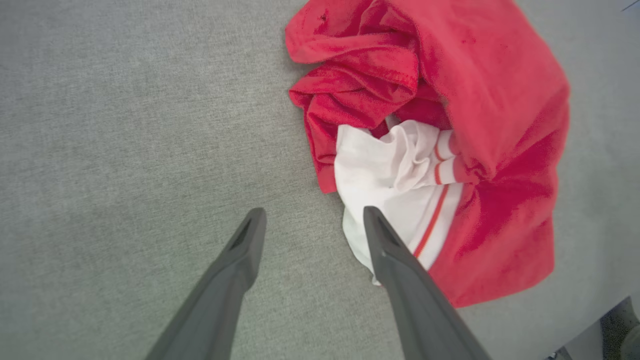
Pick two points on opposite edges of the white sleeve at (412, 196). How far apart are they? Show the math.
Actual size ≈ 8.0 cm
Edges: (345, 207), (462, 189)
Apparent size = √((462 − 345)² + (207 − 189)²) = 118 px
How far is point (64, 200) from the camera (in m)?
0.147
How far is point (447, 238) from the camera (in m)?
0.164
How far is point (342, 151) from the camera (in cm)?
15.0
